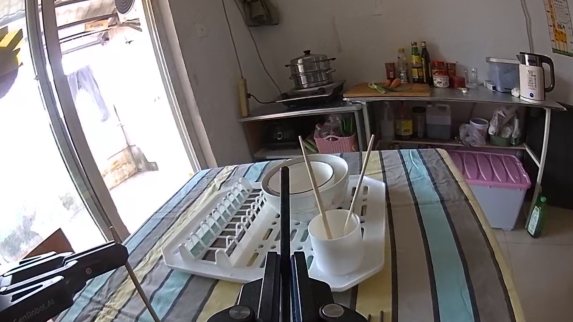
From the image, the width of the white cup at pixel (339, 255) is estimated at 6.3 cm.
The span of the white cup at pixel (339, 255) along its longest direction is 8.8 cm.
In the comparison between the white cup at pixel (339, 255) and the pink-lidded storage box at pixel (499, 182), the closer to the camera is the white cup.
